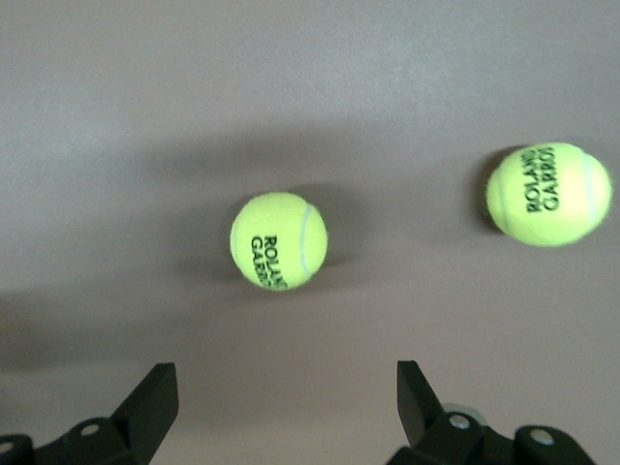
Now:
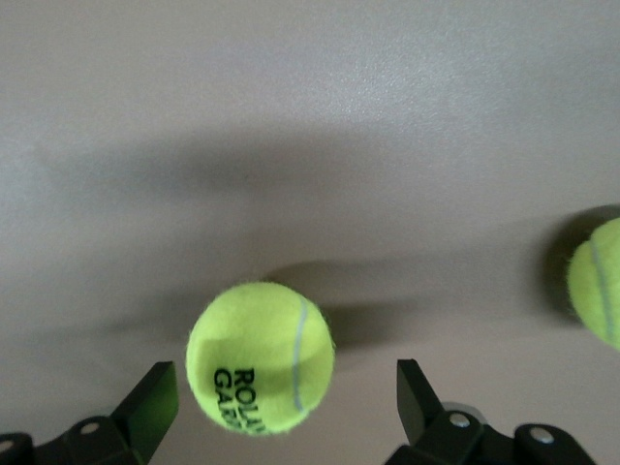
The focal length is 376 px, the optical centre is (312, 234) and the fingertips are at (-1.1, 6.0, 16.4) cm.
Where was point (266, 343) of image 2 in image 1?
[284, 222]
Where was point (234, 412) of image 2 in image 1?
[263, 265]
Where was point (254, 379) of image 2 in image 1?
[276, 242]
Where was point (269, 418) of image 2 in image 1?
[285, 270]
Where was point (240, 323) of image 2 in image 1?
[267, 211]
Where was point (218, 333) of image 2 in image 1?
[253, 217]
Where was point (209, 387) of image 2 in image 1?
[248, 250]
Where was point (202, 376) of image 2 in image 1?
[243, 243]
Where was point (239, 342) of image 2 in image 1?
[267, 222]
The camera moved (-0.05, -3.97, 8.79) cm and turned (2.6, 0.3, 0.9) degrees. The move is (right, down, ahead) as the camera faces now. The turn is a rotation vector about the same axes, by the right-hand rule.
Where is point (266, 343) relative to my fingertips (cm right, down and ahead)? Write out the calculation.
In image 1: (284, 222)
Lens distortion: small
With the camera's turn undone = (284, 222) rotated by (-2.6, -0.3, -0.9) degrees = (282, 240)
Parallax in y = 240 − 343 = -103 px
Pixels from centre = 240 − 234 = 6 px
Depth = (focal length × move down − pixels from centre × move ahead) ÷ parallax = (376 × (-3.97) − 6 × 8.79) ÷ (-103) = (-1492.72 − 52.74) ÷ (-103) = -1545.46 ÷ (-103) = 15.0 cm
Right of the camera = (x − centre x) × depth ÷ focal length = (266 − 312) × 15.0 ÷ 376 = -1.8 cm
Down from the camera = (y − centre y) × depth ÷ focal length = (343 − 234) × 15.0 ÷ 376 = 4.3 cm
From the fingertips = (right, down, depth) − fingertips = (-1.8, 4.3, 15.0) − (-1.1, 6.0, 16.4) = (-0.7, -1.7, -1.4) cm
Would the fingertips close on that exact spot? maybe
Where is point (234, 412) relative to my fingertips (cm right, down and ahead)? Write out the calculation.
In image 1: (263, 265)
Lens distortion: small
With the camera's turn undone = (263, 265) rotated by (-2.6, -0.3, -0.9) degrees = (261, 283)
Parallax in y = 283 − 412 = -129 px
Pixels from centre = 283 − 234 = 49 px
Depth = (focal length × move down − pixels from centre × move ahead) ÷ parallax = (376 × (-3.97) − 49 × 8.79) ÷ (-129) = (-1492.72 − 430.71) ÷ (-129) = -1923.43 ÷ (-129) = 14.9 cm
Right of the camera = (x − centre x) × depth ÷ focal length = (234 − 312) × 14.9 ÷ 376 = -3.1 cm
Down from the camera = (y − centre y) × depth ÷ focal length = (412 − 234) × 14.9 ÷ 376 = 7.1 cm
From the fingertips = (right, down, depth) − fingertips = (-3.1, 7.1, 14.9) − (-1.1, 6.0, 16.4) = (-2.0, 1.1, -1.5) cm
Would the fingertips close on that exact spot? maybe
